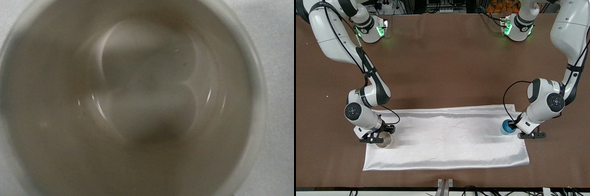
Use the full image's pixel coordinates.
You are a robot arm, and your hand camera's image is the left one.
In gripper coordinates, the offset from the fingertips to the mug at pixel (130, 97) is 0.2 in to the left, 1.8 in up and 0.3 in forward.
